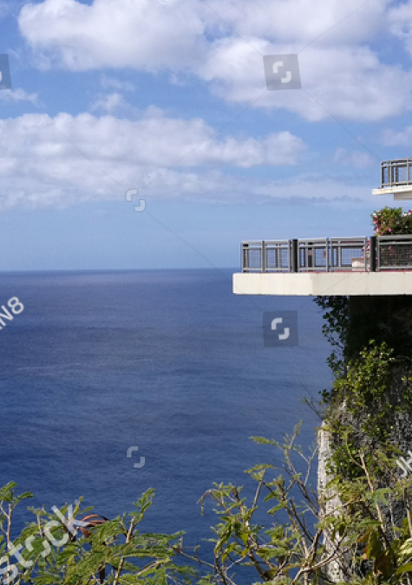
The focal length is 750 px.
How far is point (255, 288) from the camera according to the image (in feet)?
53.2

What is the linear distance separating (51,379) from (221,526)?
61.2 meters

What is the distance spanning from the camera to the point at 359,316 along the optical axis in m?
15.2

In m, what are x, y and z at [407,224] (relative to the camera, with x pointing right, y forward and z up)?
(4.39, 16.21, 1.47)

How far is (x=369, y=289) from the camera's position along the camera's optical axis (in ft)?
45.2

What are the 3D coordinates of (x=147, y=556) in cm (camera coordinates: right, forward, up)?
(-32, 411, -147)

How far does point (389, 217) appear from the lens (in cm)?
1637

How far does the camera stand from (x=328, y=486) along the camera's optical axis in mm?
5210

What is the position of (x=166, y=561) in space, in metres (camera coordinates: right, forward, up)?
(-0.22, 4.15, -1.51)

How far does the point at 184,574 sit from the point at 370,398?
1037 centimetres

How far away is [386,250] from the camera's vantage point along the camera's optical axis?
46.2 feet

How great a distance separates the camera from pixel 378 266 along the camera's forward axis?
14.1 meters

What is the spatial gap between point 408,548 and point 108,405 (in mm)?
50525

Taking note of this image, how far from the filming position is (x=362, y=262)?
1489cm

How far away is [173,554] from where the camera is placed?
406 centimetres

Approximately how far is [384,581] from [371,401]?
35.7 feet

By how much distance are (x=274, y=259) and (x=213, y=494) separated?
1169cm

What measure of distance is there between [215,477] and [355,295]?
20962 millimetres
